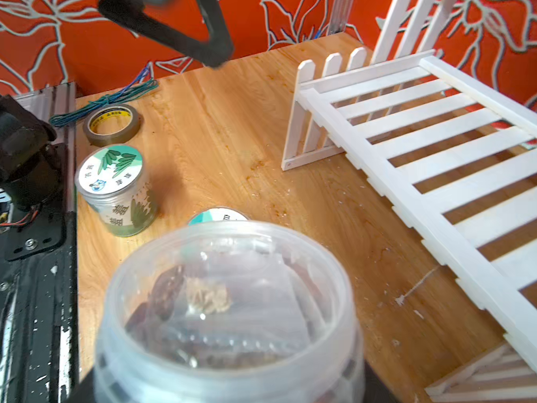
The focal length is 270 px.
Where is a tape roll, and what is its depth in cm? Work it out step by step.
Pixel: (120, 109)
Opposite edges: (83, 129), (139, 119)
Apparent size = sqrt((139 - 83)^2 + (129 - 119)^2) = 57 px
Real size: about 10.4 cm
Distance = focal length * real size / apparent size = 270 * 10.4 / 57 = 49.3 cm
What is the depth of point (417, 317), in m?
0.292
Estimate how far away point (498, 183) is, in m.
0.243
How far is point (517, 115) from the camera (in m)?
0.297
